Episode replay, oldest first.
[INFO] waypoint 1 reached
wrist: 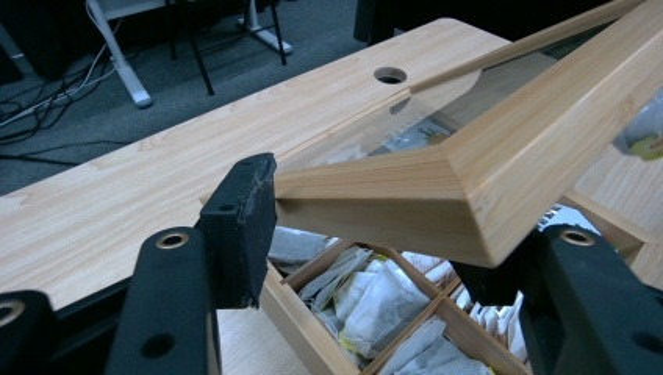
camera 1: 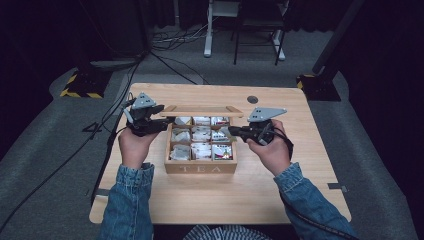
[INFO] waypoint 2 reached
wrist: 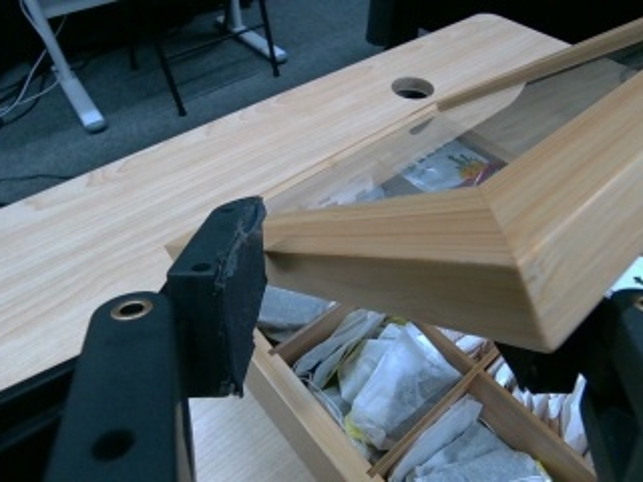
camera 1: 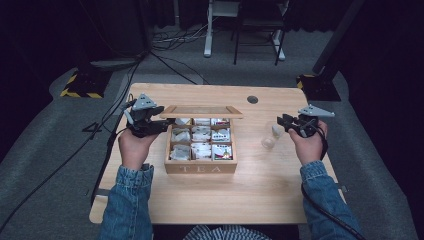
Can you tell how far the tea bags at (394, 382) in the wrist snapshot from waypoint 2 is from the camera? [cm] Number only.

20.9

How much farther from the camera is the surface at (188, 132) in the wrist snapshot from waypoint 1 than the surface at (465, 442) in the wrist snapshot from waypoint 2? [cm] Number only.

21.5

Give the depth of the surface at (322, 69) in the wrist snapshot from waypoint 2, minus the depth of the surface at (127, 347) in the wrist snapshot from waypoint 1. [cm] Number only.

182.0

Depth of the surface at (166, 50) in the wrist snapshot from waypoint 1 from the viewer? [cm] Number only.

192.0

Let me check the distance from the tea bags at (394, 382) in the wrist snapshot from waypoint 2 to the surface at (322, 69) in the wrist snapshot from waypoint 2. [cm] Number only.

184.7

